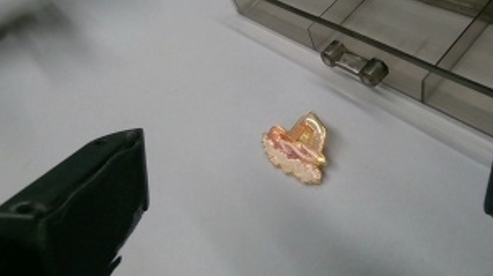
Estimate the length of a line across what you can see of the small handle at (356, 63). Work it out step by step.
Actual size ≈ 3.3 cm
Edges: (326, 49), (383, 77)
Size in pixels = √((383 − 326)² + (77 − 49)²) = 64 px
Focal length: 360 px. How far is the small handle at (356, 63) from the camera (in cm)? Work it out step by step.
Depth = focal length × actual size ÷ size in pixels = 360 × 3.3 ÷ 64 = 18.6 cm
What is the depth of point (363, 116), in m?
0.176
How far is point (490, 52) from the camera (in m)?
0.175
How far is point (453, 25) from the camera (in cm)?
19.2
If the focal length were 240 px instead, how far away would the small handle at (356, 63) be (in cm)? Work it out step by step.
Depth = focal length × actual size ÷ size in pixels = 240 × 3.3 ÷ 64 = 12.4 cm
